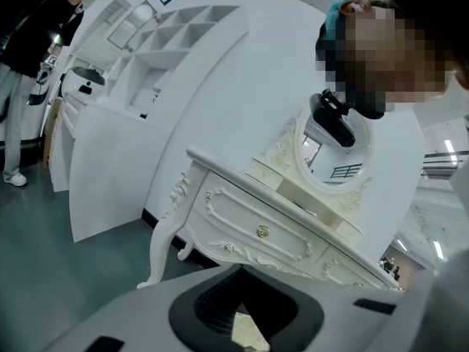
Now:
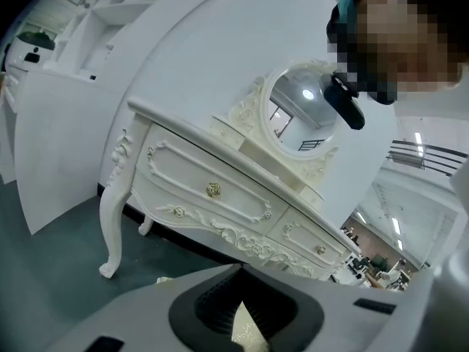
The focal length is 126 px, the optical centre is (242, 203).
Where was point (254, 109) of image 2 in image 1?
[289, 149]
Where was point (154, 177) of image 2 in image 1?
[211, 217]
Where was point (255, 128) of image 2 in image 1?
[291, 166]
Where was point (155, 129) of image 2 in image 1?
[212, 177]
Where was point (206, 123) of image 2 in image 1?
[248, 165]
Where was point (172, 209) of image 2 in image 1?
[223, 245]
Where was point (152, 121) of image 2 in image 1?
[209, 169]
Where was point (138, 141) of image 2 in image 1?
[195, 184]
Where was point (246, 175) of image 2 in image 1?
[291, 218]
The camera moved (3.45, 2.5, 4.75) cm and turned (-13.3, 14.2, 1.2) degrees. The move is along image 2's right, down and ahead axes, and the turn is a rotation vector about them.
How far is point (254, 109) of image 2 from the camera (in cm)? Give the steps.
In image 1: (289, 149)
Lens distortion: too large to triangulate
Depth ≈ 53.5 cm
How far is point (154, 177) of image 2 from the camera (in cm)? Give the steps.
In image 1: (211, 217)
Lens distortion: too large to triangulate
Depth ≈ 24.2 cm
